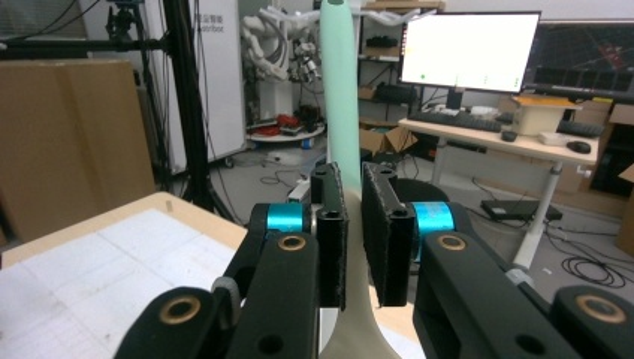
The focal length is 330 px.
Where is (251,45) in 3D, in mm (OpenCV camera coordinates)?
(-569, -1176, 2859)

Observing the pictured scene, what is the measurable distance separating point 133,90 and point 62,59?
1.118ft

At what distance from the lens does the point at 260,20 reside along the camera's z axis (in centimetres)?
278.7

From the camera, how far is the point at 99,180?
1.812 metres

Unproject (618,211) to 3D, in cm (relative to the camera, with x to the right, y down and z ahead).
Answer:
(185.2, 20.0, 198.1)

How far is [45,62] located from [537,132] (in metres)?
2.290

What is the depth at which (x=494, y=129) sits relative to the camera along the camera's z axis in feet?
4.860

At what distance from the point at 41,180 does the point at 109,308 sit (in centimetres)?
152.7

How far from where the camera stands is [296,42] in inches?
119.35

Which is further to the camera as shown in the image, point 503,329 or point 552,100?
point 552,100

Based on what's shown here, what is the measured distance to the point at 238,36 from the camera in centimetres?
264.9

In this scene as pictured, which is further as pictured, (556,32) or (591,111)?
(591,111)

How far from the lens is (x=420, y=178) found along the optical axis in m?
2.558

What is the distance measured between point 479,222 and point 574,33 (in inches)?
43.03

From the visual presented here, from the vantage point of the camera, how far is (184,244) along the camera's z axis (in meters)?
0.665

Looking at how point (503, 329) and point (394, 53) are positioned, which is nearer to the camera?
point (503, 329)

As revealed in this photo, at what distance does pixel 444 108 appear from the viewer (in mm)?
1850
